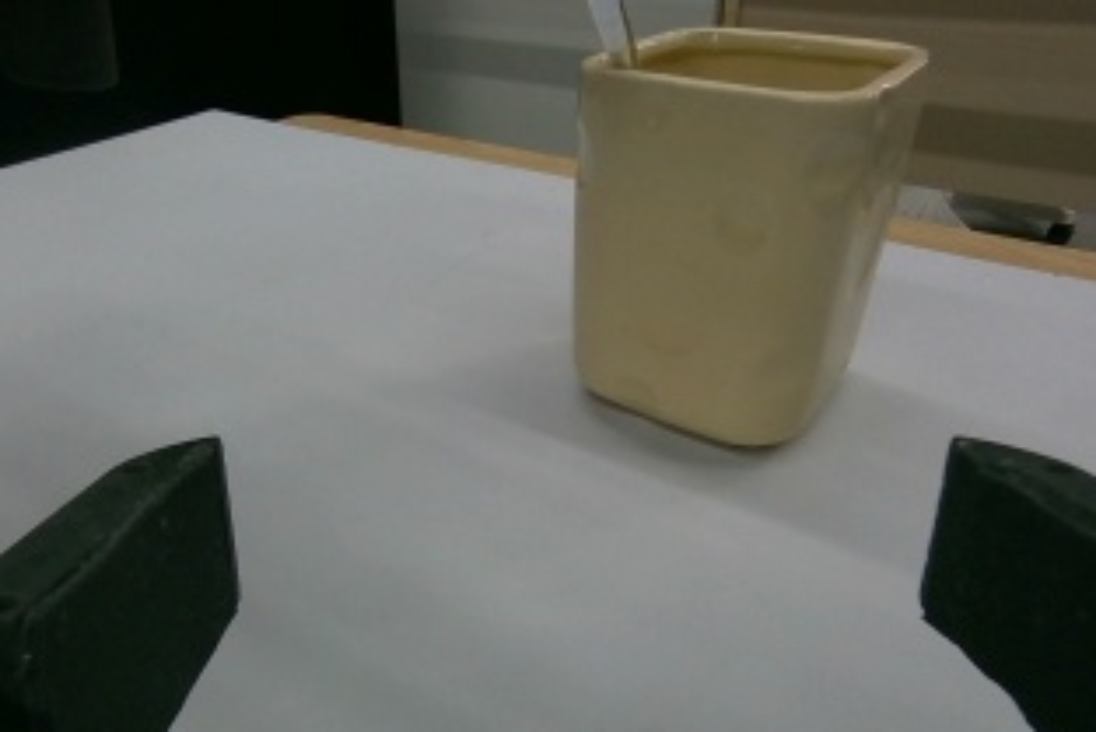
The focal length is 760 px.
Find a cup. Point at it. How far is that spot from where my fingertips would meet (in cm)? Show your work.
Where the fingertips would meet: pixel (570, 464), depth: about 11.2 cm
Cup: pixel (737, 225), depth: about 19.7 cm
Forward = object depth - fingertip depth = 19.7 - 11.2 = 8.5 cm
Right of the fingertips: about 5.0 cm
Down from the fingertips: about -5.7 cm
Distance = sqrt(forward^2 + right^2 + down^2) = sqrt(8.5^2 + 5.0^2 + (-5.7)^2) = 11.4 cm
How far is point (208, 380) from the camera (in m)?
0.29
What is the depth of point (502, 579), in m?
0.20
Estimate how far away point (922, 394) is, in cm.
26.8
